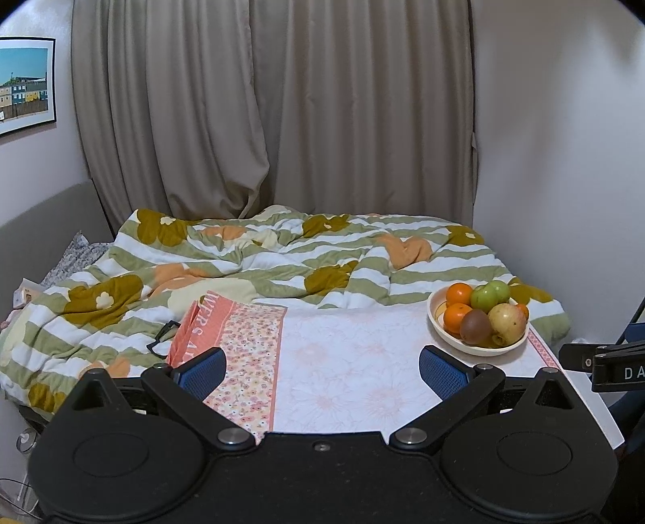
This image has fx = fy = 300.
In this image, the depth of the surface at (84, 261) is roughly 105.2 cm.
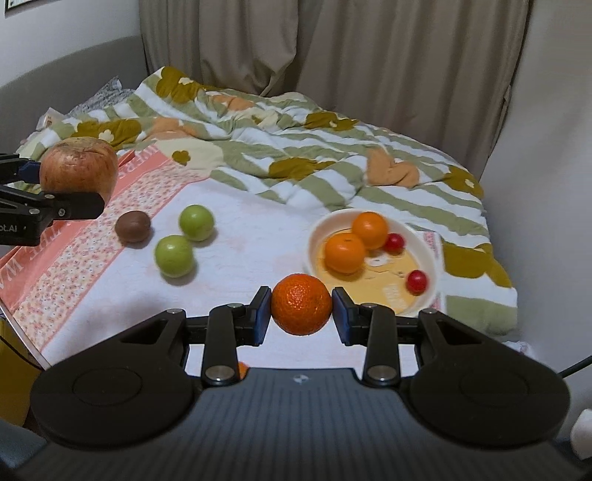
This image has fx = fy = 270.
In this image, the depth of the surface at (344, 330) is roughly 10.4 cm.
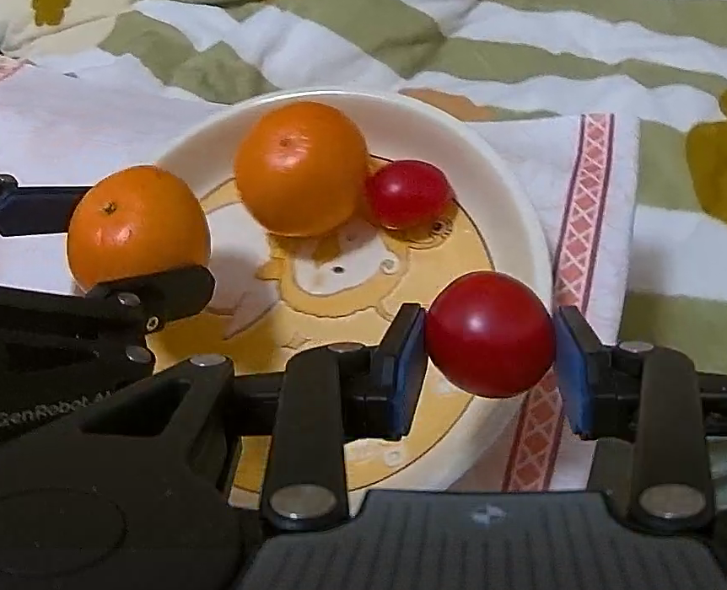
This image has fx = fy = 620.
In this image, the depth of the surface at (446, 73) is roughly 57.9 cm.
